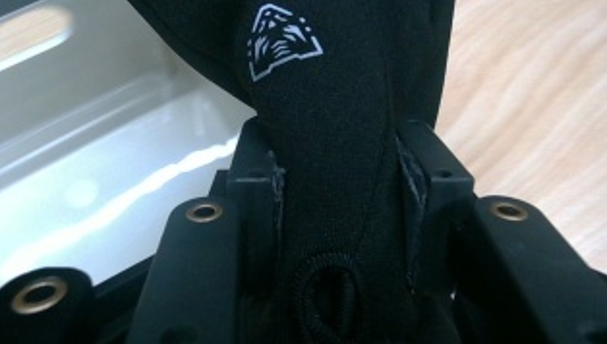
Q1. Does the surface at (24, 217) fall at a range of less than 10cm from the camera?
1. Yes 2. No
A1. 2.

Q2. How much distance separates the camera from the surface at (186, 229)?
1. 7.2cm 2. 2.8cm 3. 4.5cm 4. 11.6cm
A2. 1.

Q3. What's the distance from my viewpoint to the surface at (124, 230)?
1. 22.3cm 2. 13.2cm
A3. 1.

Q4. What is the Euclidean distance between the surface at (24, 217) and the surface at (124, 230)?
1. 5.4cm 2. 11.2cm 3. 23.4cm
A4. 1.

